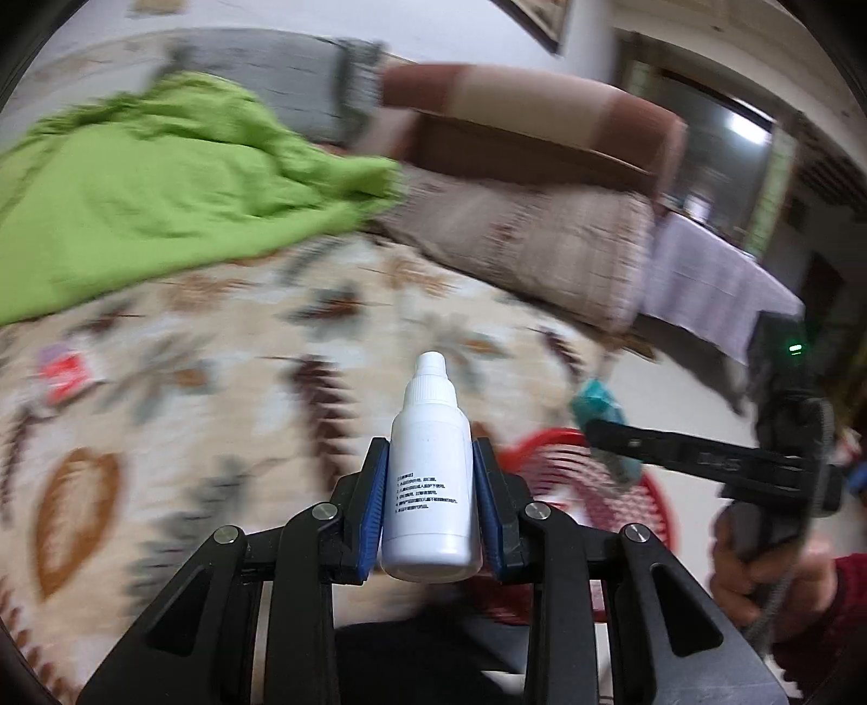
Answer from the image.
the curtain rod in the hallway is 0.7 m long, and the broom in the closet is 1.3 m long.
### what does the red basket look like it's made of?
it looks like it's made of plastic.

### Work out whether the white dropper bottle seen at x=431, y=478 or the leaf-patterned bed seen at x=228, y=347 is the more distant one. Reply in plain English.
The leaf-patterned bed is more distant.

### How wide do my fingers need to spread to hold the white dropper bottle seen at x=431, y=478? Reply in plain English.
1.0 inches, roughly.

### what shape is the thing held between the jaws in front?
it's a cylinder that narrows to a thin tip at the top.

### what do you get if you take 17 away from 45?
28

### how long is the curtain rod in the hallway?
the curtain rod in the hallway is 0.7 m long.

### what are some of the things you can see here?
a white bottle, a green blanket, cushions, a red basket, grippers

